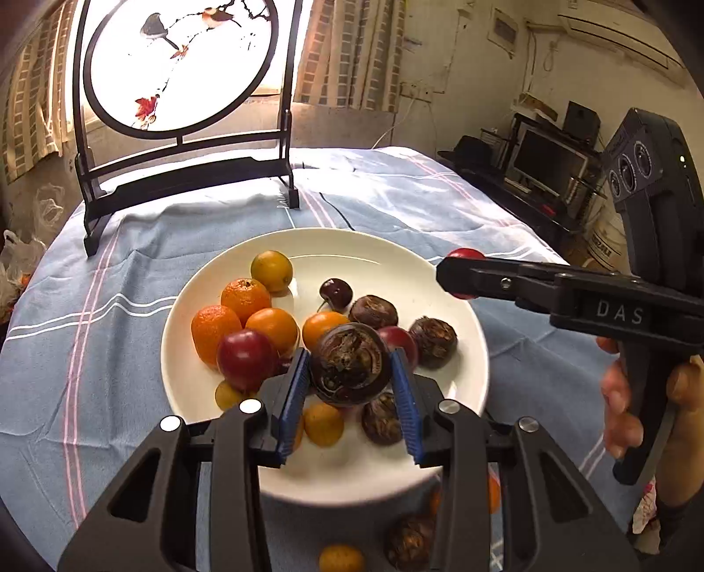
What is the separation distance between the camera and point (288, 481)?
122 mm

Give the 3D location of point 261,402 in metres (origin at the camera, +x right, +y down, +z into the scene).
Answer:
(-0.029, 0.037, 0.080)

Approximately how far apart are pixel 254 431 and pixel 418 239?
0.349 m

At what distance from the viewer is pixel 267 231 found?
348mm

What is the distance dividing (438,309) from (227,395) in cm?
19.6

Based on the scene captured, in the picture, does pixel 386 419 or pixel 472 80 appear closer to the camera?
pixel 386 419

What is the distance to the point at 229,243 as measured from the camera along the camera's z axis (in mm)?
317

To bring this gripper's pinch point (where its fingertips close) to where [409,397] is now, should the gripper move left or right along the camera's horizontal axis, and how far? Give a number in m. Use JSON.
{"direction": "right", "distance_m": 0.022}

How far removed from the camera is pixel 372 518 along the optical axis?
0.125 m

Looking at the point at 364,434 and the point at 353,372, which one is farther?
the point at 364,434

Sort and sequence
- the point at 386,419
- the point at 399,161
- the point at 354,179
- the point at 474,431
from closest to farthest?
1. the point at 474,431
2. the point at 386,419
3. the point at 354,179
4. the point at 399,161

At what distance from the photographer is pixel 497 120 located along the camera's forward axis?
1201 mm

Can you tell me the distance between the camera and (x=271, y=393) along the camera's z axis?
0.090m

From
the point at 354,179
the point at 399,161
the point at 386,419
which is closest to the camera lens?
the point at 386,419

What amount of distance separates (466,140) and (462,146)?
4.2 cm

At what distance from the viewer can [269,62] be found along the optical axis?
0.296m

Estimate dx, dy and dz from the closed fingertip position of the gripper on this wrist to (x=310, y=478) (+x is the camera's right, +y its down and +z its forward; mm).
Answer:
(-23, 79, 1)

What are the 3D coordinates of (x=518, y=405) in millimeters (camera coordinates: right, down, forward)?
(154, 106, 194)

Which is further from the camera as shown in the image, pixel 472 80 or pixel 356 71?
pixel 472 80

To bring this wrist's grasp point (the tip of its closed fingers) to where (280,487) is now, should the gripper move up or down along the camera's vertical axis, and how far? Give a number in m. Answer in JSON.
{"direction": "down", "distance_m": 0.072}

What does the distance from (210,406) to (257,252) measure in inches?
6.20

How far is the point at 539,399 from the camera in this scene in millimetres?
197

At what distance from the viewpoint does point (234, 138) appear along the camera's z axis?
0.347 meters

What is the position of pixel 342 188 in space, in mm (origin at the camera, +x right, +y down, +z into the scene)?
(-13, -185, 472)

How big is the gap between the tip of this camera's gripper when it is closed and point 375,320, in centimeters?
8.7

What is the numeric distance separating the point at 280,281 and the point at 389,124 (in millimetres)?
1173

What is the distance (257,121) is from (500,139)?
1.244 metres
